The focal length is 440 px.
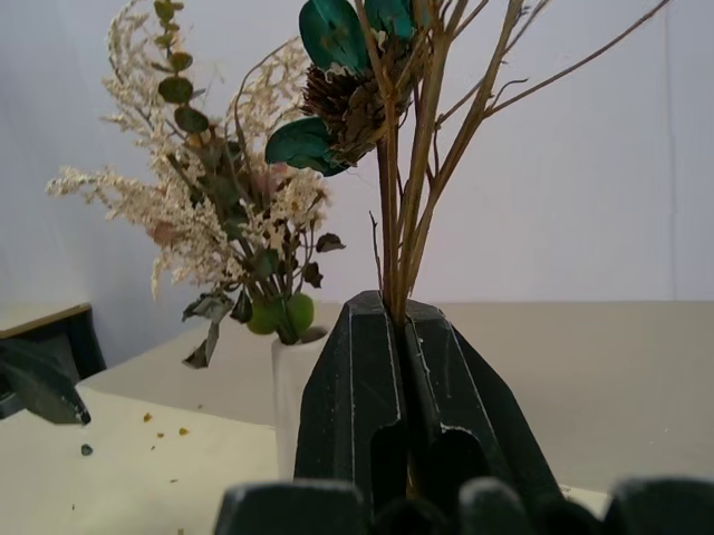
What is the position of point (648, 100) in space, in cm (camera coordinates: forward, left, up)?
(52.3, -35.4, 19.8)

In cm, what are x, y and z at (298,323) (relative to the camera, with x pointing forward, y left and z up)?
(27.2, 3.3, -3.5)

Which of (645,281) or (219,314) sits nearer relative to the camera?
(219,314)

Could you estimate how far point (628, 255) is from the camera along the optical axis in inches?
22.68

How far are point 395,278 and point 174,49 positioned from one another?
230mm

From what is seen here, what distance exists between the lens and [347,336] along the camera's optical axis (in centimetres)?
7.3

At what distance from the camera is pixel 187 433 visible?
0.48 meters

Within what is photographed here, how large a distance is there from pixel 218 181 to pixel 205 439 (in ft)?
1.10

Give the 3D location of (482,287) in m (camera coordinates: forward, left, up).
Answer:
(0.684, -0.201, -0.032)

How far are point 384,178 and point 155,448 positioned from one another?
47.6 centimetres

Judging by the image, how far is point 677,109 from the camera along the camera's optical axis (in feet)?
1.68

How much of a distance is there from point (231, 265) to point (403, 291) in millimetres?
177

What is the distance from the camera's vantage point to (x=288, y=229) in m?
0.26

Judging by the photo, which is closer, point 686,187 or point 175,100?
point 175,100

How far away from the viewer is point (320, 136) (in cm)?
9.9

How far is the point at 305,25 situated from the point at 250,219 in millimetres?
159

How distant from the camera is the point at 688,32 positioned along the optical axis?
1.604 feet

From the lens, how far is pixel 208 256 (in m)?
0.24

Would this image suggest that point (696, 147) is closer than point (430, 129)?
No

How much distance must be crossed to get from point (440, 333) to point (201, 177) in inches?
7.60

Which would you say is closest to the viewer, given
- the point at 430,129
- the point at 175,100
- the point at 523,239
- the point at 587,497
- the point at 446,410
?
the point at 446,410

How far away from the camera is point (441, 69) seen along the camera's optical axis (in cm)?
8.4

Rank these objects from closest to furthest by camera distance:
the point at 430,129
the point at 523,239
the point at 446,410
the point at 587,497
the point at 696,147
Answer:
the point at 446,410, the point at 430,129, the point at 587,497, the point at 696,147, the point at 523,239
